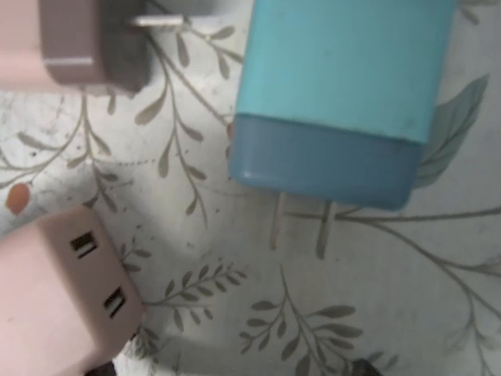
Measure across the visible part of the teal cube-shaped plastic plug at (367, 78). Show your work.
Real span: about 4.0 cm
Edge pixels: (244, 57), (439, 91)
Apparent span = sqrt((439 - 244)^2 + (91 - 57)^2) = 198 px
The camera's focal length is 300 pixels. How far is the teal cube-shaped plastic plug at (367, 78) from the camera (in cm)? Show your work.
Depth = focal length * real span / apparent span = 300 * 4.0 / 198 = 6.1 cm
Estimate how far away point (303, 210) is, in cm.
9.3
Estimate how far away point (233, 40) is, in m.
0.087
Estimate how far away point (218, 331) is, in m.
0.103
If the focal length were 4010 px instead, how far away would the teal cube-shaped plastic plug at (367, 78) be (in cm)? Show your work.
Depth = focal length * real span / apparent span = 4010 * 4.0 / 198 = 81.0 cm
